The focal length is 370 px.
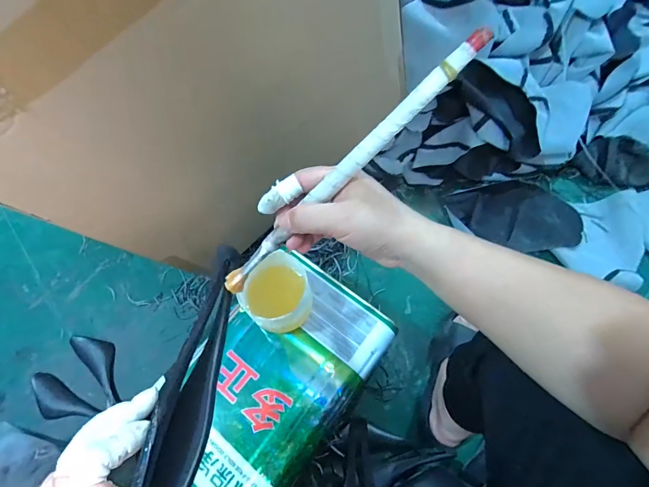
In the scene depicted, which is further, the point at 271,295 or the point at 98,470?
the point at 271,295

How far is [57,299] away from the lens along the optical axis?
0.82 m

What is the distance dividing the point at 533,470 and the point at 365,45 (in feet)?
1.75

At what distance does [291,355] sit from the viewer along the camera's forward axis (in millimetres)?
530

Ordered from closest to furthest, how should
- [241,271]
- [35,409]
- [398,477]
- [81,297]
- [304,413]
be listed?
1. [241,271]
2. [304,413]
3. [398,477]
4. [35,409]
5. [81,297]

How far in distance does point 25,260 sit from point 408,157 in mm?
935

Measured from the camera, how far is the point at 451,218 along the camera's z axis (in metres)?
0.86

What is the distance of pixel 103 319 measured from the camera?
799 mm

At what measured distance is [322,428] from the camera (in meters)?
0.51

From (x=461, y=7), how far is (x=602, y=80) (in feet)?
1.20

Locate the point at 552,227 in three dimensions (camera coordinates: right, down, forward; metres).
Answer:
(0.494, -0.035, 0.825)

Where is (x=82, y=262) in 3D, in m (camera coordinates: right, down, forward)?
(-0.569, 0.045, 0.861)

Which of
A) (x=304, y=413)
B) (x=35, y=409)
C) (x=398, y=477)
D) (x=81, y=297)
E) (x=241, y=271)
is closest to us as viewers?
(x=241, y=271)

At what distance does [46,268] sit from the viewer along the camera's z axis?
0.85 metres

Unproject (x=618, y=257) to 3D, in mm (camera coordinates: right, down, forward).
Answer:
(627, 30, 815)

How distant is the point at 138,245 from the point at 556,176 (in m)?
0.92

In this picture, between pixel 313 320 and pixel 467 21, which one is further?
pixel 467 21

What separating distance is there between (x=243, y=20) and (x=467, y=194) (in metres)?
0.59

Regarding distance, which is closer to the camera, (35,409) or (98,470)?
(98,470)

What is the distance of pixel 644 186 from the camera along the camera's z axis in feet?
2.79

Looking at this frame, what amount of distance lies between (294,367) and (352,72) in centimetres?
43.4

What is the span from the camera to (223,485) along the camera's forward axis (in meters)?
0.47

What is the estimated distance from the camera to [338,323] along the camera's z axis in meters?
0.55
